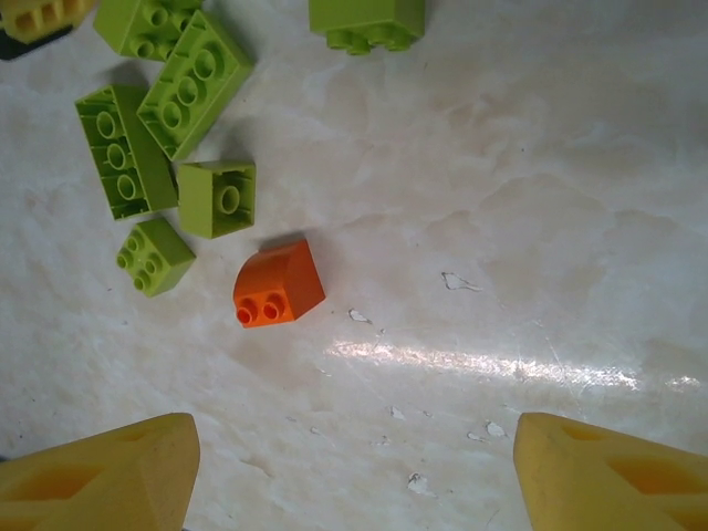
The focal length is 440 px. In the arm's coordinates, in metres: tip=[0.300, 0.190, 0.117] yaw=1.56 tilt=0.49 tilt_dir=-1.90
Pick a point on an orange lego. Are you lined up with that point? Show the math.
Orange lego: at (279, 287)
Where the gripper would land: (469, 286)
Offset right in the picture ≈ -0.076 m
Offset up in the picture ≈ -0.002 m
Picture right, in the arm's axes = (cos(yaw), sin(yaw)) = (cos(1.56), sin(1.56)) = (0.011, 1.000)
Picture up, in the arm's axes = (-sin(yaw), cos(yaw)) = (-1.000, 0.011)
Move = offset right × picture right + offset up × picture up = -0.076 × (0.011, 1.000) + (-0.002) × (-1.000, 0.011) = (0.001, -0.076) m
New position = tip + move = (0.300, 0.190) + (0.001, -0.076) = (0.301, 0.114) m
Length of the move = √(0.001² + (-0.076)²) = 0.076 m
Lined up (within 0.02 m)? 0.076 ≥ 0.02, so no
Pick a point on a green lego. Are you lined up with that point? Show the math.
Green lego: at (131, 163)
Where the gripper would land: (469, 286)
Offset right in the picture ≈ -0.172 m
Offset up in the picture ≈ 0.049 m
Picture right, in the arm's axes = (cos(yaw), sin(yaw)) = (cos(1.56), sin(1.56)) = (0.011, 1.000)
Picture up, in the arm's axes = (-sin(yaw), cos(yaw)) = (-1.000, 0.011)
Move = offset right × picture right + offset up × picture up = -0.172 × (0.011, 1.000) + 0.049 × (-1.000, 0.011) = (-0.051, -0.171) m
New position = tip + move = (0.300, 0.190) + (-0.051, -0.171) = (0.249, 0.019) m
Length of the move = √((-0.051)² + (-0.171)²) = 0.178 m
Lined up (within 0.02 m)? 0.178 ≥ 0.02, so no
